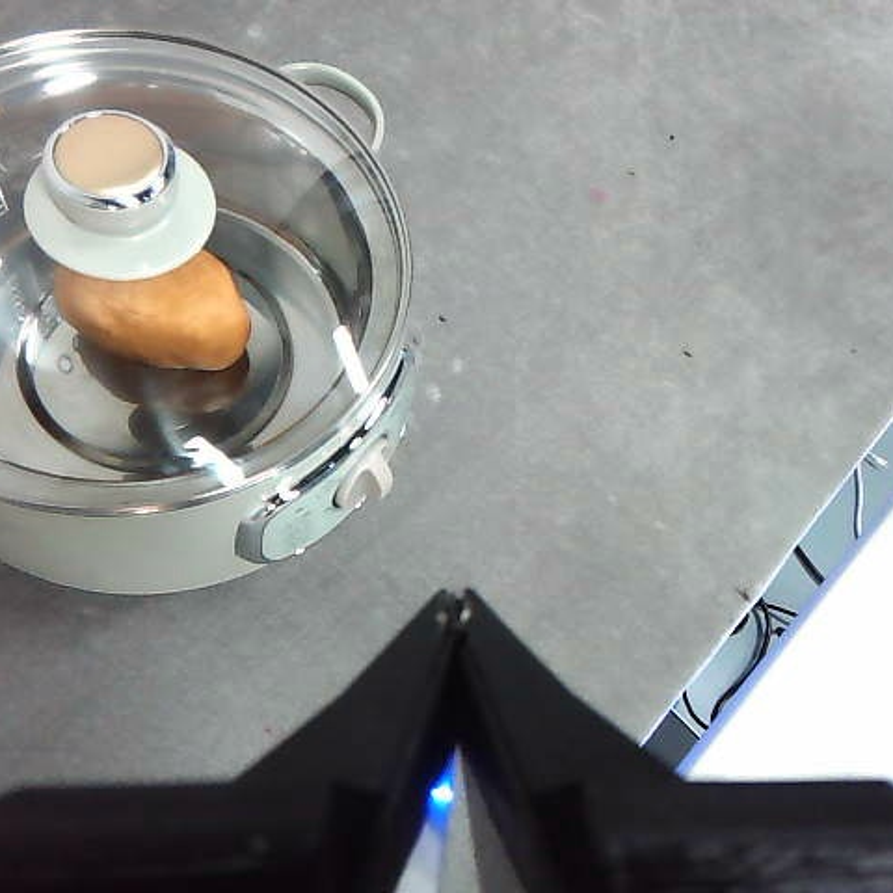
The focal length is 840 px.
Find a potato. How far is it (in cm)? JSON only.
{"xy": [153, 309], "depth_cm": 38.9}
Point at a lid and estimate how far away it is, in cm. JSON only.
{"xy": [127, 261], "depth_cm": 32.6}
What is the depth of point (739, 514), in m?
0.519
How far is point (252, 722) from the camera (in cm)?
42.6
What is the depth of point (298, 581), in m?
0.458
